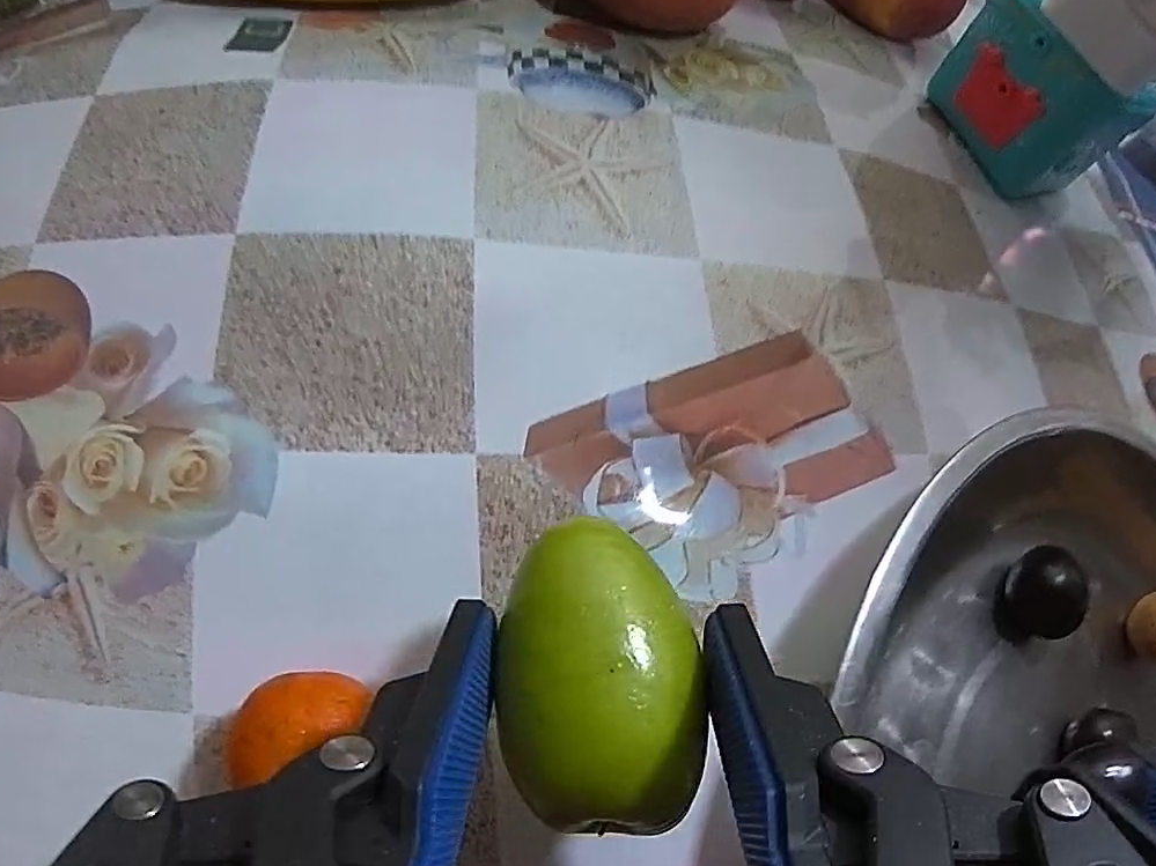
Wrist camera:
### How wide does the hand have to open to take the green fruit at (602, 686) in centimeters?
3.4

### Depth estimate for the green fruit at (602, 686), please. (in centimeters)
10.3

